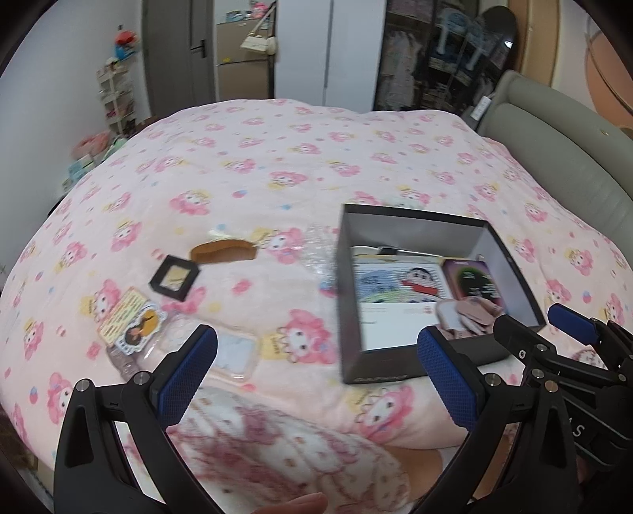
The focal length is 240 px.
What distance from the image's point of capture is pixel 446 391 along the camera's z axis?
0.074 m

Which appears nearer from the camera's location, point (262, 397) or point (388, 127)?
point (262, 397)

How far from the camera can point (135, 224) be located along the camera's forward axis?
40.1 centimetres

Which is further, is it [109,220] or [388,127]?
[388,127]

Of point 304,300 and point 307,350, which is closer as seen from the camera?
point 307,350

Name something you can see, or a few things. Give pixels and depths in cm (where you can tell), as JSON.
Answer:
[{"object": "clear case", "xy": [235, 354]}, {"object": "black open box", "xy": [510, 260], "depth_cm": 31.5}, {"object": "grey padded headboard", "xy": [561, 157]}, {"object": "crumpled clear wrapper", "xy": [316, 253]}, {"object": "pink flower-print blanket", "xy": [276, 166], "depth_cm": 60.5}, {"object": "brown comb", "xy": [223, 251], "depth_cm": 40.3}]

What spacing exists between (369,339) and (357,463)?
0.157 metres

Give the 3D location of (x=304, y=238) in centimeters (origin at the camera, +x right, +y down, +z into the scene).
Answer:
(-1.8, -3.6, 44.1)

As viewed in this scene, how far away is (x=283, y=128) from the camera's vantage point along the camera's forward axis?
794 mm

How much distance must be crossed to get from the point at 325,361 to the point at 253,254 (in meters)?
0.216

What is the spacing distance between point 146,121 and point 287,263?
8.390 feet

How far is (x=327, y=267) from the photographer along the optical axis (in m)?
0.398

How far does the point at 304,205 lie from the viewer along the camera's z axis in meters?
0.500

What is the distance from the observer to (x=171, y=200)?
436 millimetres

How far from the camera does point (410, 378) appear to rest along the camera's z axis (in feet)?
0.888

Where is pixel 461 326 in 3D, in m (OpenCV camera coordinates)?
(0.202, 0.093, 0.281)

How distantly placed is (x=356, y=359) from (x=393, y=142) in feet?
2.726

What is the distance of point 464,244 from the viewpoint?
420 mm
